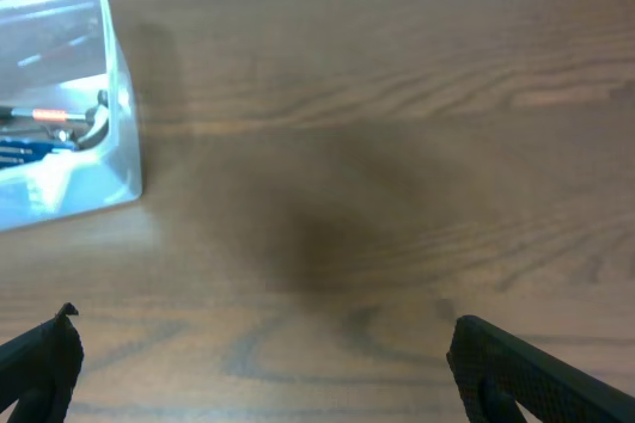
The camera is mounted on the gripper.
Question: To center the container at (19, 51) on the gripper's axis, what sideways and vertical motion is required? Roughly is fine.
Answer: 9 inches to the left, 2 inches up

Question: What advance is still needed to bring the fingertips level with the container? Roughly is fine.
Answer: 13 inches

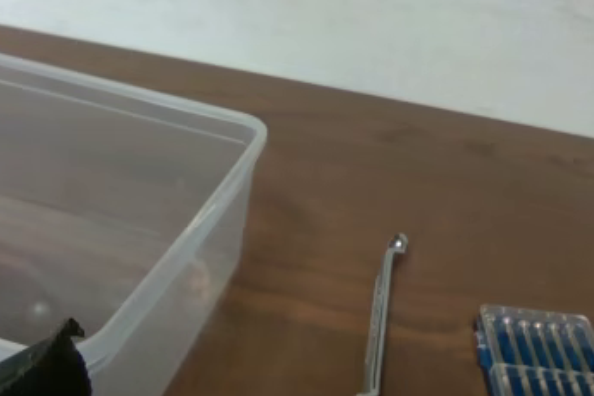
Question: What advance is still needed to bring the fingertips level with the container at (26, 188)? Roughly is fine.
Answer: 11 inches

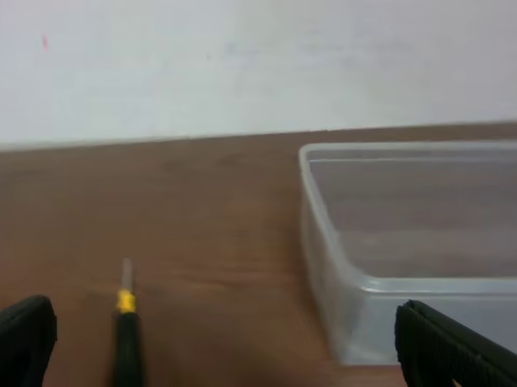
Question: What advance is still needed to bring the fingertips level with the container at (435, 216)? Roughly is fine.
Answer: 11 inches

